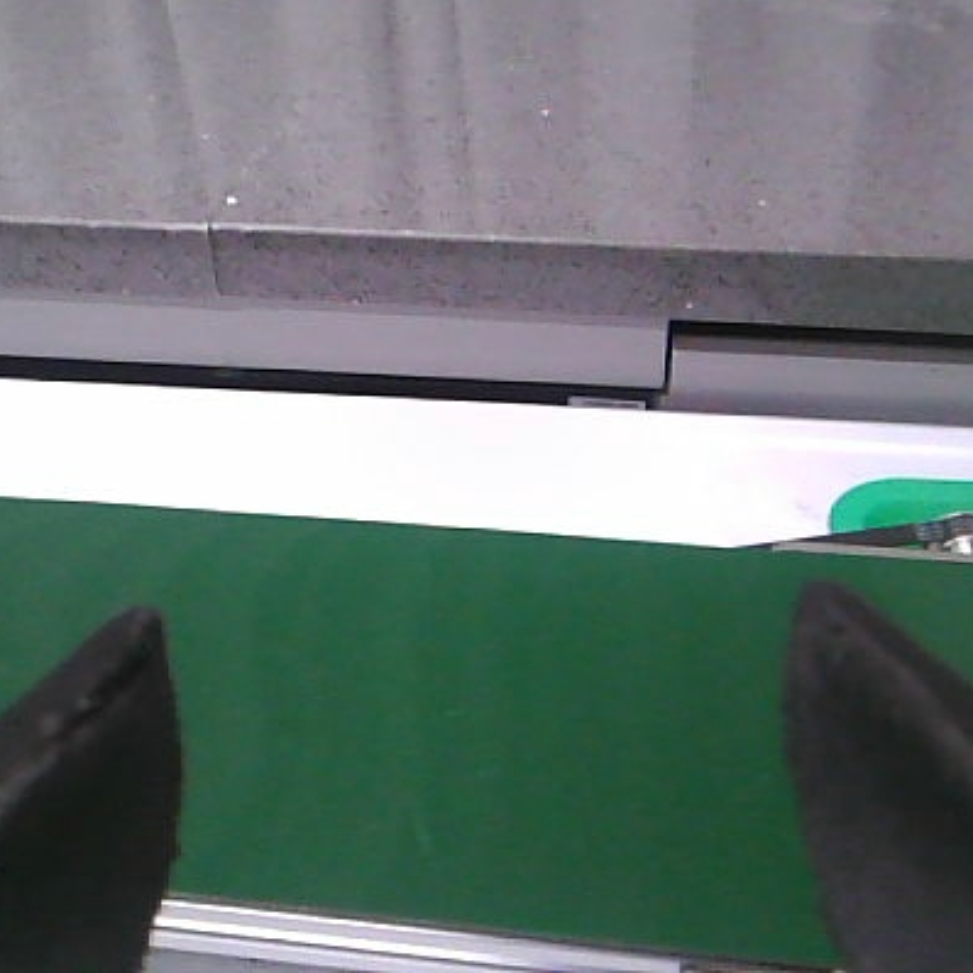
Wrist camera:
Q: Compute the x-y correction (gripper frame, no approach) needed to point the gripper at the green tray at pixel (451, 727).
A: left 0.9 cm, down 15.2 cm
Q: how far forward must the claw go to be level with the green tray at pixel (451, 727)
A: approximately 19.1 cm
